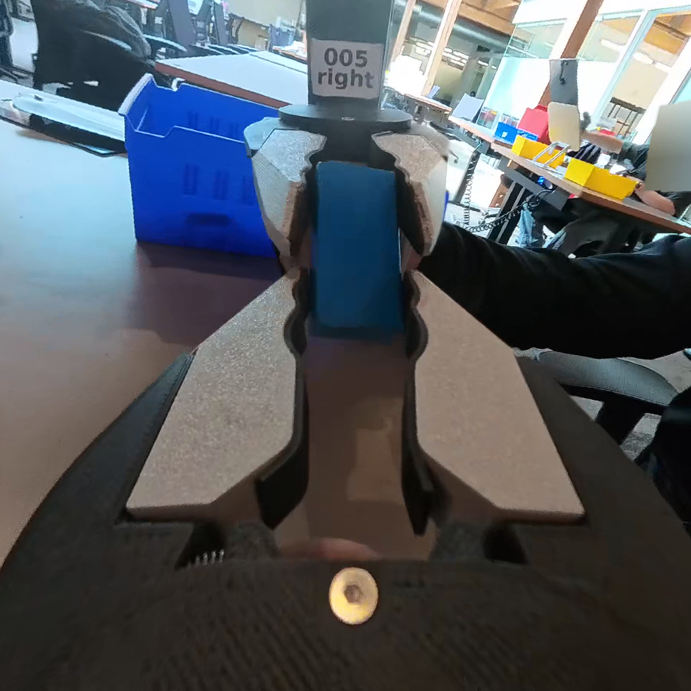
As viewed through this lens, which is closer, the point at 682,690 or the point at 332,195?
the point at 682,690

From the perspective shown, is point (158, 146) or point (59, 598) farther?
point (158, 146)

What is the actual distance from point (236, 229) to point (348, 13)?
0.201 m

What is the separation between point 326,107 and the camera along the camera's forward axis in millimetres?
223

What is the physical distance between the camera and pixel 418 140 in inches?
7.26

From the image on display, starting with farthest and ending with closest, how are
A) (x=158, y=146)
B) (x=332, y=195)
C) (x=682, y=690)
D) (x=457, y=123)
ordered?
1. (x=457, y=123)
2. (x=158, y=146)
3. (x=332, y=195)
4. (x=682, y=690)

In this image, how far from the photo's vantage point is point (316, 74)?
0.711ft

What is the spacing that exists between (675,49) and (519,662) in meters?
6.531

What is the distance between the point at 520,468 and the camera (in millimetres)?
70

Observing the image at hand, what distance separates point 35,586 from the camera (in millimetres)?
59

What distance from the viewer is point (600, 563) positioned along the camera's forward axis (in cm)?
5.9

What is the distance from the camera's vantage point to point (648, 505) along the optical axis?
0.213 ft

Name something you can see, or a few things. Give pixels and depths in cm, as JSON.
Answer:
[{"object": "table", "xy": [3, 351], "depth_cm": 22.2}, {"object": "blue bin", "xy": [198, 183], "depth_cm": 31.8}, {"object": "blue foam block", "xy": [356, 251], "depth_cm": 13.0}]

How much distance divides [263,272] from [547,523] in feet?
1.088

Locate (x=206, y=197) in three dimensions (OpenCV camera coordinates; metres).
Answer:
(-0.113, -0.124, 0.328)

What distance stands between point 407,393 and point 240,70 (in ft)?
7.747

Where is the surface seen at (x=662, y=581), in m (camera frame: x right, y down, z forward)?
(0.043, 0.031, 0.057)

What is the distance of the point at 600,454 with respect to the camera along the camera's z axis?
0.072 metres
